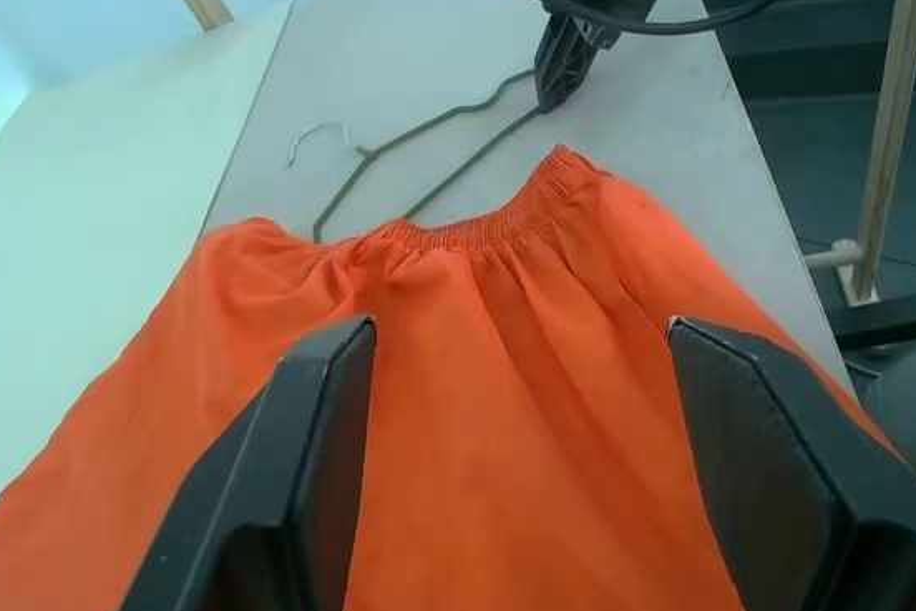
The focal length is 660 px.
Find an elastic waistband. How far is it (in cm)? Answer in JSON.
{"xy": [565, 171], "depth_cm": 33.3}
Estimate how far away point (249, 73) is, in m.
0.654
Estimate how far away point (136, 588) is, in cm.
6.1
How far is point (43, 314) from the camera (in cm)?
50.8
